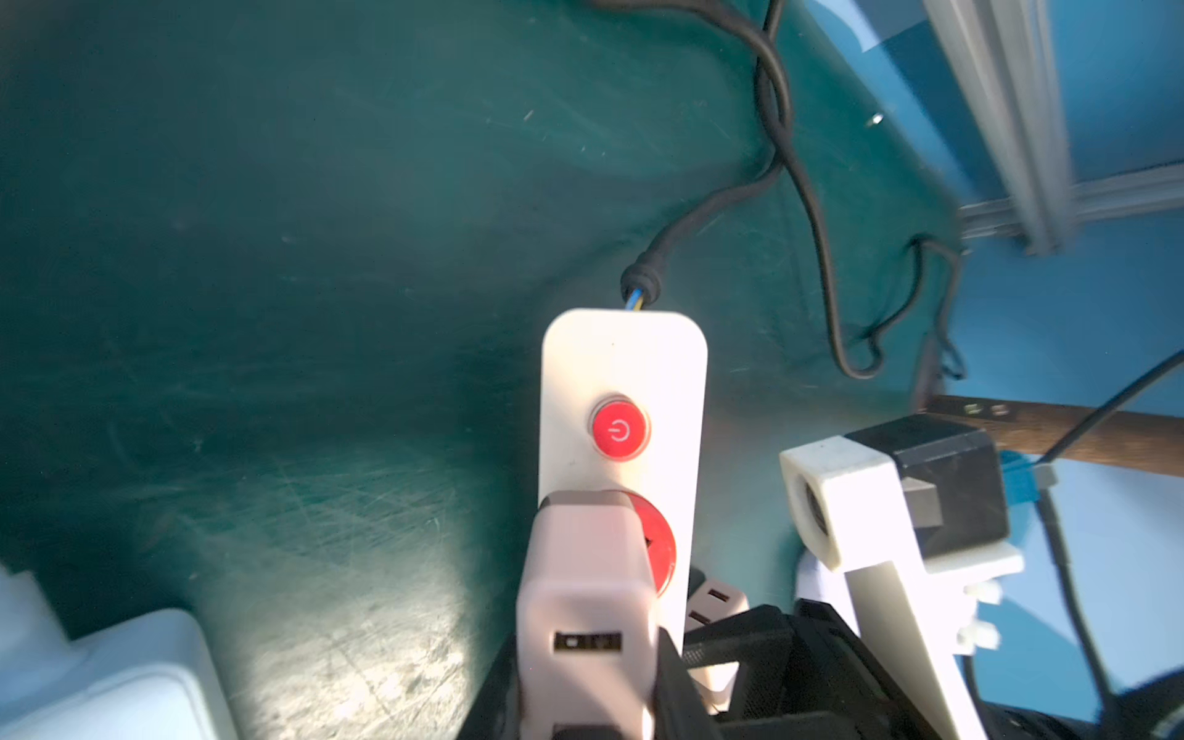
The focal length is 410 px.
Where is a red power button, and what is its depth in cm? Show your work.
Location: (620, 429)
Opposite edges: (601, 405), (638, 455)
Apparent size = sqrt((638 - 601)^2 + (455 - 405)^2) = 62 px
True size ≈ 1.5 cm
Distance from the camera = focal length * true size / apparent size = 410 * 1.5 / 62 = 9.9 cm
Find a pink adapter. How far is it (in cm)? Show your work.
Location: (587, 596)
Opposite edges: (516, 615), (658, 615)
Apparent size = 658 - 516 = 142 px
True size ≈ 2.3 cm
Distance from the camera = focal length * true size / apparent size = 410 * 2.3 / 142 = 6.6 cm
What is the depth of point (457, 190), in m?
0.124
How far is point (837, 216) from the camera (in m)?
0.285
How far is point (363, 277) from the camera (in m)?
0.111
